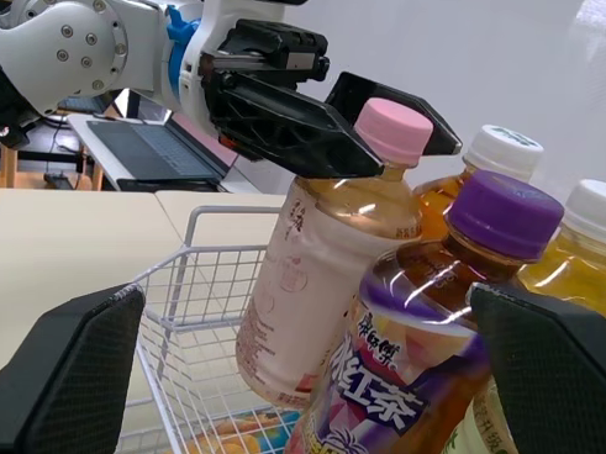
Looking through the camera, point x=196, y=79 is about 9.3 inches away.
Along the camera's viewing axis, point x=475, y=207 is 6.1 inches out.
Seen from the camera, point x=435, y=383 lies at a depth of 6.5 inches.
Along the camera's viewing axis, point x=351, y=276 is 8.9 inches out.
